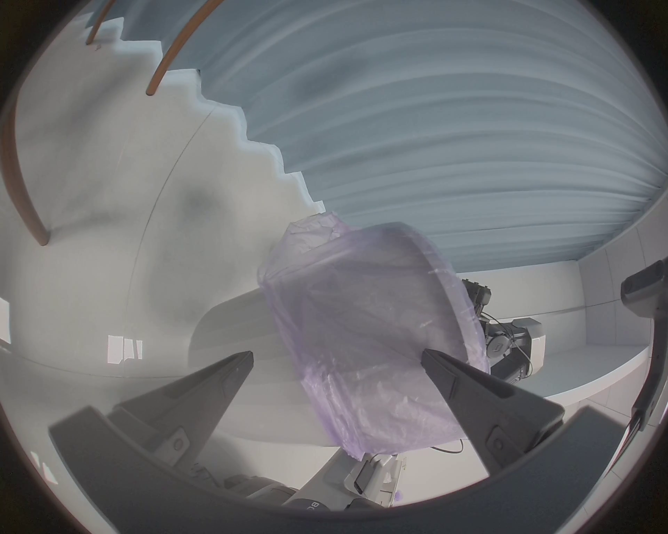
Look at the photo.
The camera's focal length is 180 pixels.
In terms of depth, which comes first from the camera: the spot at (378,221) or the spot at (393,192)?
the spot at (393,192)
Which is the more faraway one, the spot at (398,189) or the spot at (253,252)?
the spot at (398,189)
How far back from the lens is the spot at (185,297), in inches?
13.8 in
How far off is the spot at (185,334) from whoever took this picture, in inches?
13.2 in
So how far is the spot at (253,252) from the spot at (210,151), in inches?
13.6 in
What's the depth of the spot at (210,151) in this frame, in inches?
15.8 in
